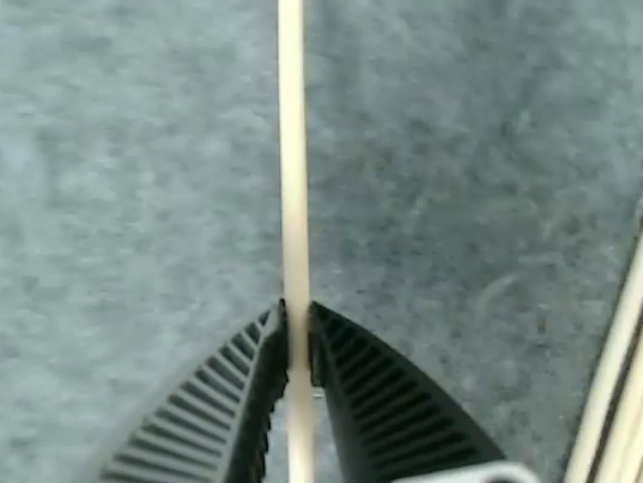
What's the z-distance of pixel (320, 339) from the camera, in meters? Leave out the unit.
0.12
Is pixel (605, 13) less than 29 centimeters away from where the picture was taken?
yes
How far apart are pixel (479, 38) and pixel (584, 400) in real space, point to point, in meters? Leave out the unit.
0.11
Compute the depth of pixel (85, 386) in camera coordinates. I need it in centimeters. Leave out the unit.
16
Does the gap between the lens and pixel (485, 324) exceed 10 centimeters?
yes
